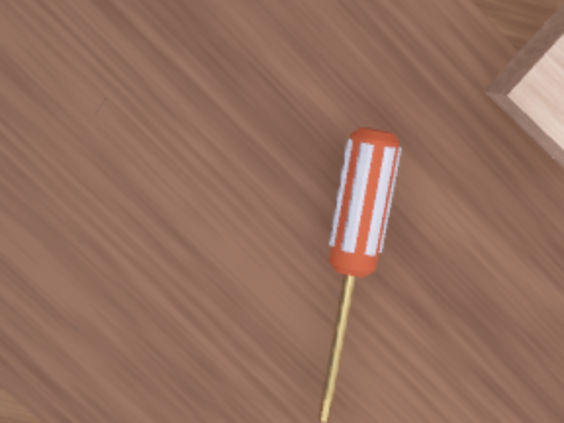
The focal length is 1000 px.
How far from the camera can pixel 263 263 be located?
1.357 ft

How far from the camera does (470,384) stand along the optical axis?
420mm

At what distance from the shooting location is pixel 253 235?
1.352 ft

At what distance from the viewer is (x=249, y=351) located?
1.377ft

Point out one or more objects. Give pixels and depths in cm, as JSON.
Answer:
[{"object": "screwdriver", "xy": [359, 228], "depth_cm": 39.0}]

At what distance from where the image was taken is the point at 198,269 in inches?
16.32

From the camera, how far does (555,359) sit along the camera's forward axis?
418 mm
